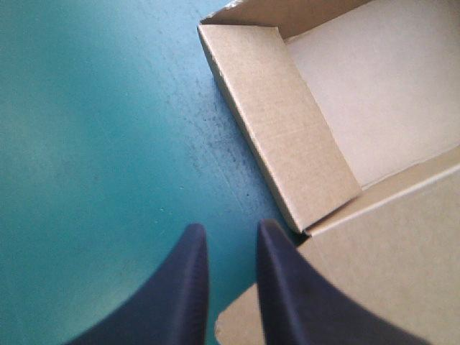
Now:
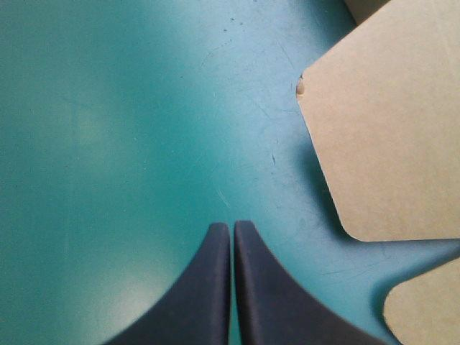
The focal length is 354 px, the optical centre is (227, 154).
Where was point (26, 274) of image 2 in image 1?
out of view
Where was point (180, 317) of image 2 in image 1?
on the gripper
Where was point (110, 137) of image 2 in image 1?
out of view
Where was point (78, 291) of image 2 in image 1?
out of view
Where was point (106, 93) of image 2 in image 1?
[49, 299]
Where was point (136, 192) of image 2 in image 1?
out of view
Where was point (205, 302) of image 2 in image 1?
on the gripper
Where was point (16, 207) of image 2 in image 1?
out of view
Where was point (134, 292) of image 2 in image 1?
out of view
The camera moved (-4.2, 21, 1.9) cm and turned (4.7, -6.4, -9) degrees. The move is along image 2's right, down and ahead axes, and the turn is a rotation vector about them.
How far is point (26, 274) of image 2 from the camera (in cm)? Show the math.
In image 1: out of view, so can't triangulate
Depth by eye ≈ 31.1 cm
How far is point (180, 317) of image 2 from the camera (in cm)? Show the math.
In image 1: it moves with the camera, so can't triangulate
Depth by eye ≈ 6.7 cm
